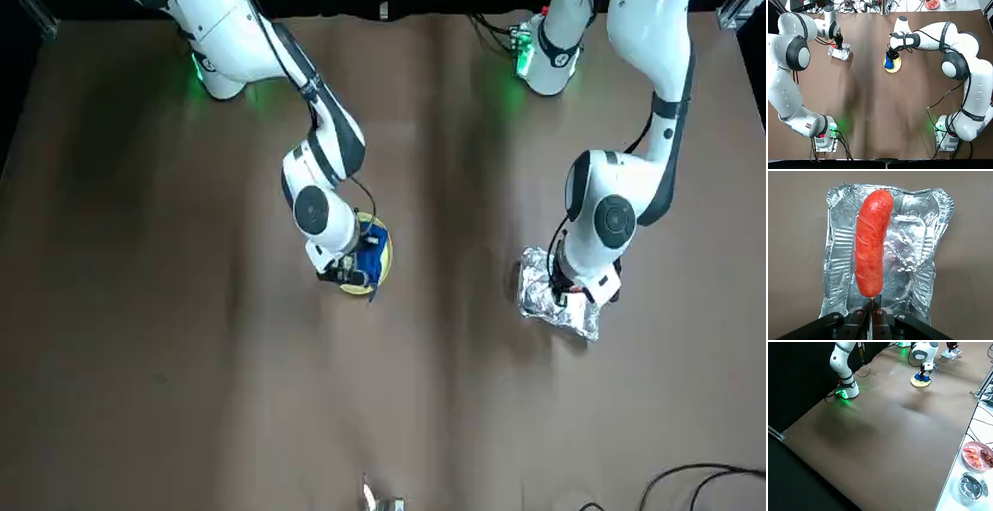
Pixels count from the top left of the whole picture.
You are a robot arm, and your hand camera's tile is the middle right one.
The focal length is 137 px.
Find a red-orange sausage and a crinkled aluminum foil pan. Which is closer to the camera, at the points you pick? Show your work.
Red-orange sausage: pixel (871, 241), depth: about 10.4 cm
Crinkled aluminum foil pan: pixel (912, 245), depth: about 19.1 cm
Comparison: 10.4 < 19.1
Closer: red-orange sausage
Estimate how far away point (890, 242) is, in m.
0.202
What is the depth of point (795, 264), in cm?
23.1
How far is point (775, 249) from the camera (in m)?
0.232
